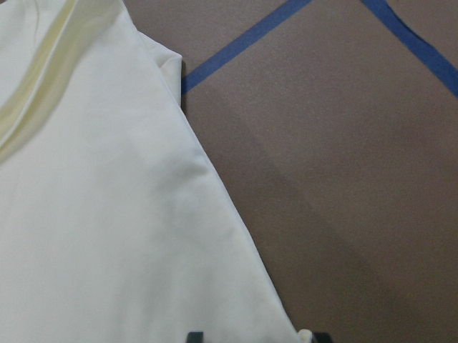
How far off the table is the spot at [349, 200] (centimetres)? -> 0 centimeters.
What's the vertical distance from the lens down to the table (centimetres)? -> 18 centimeters.
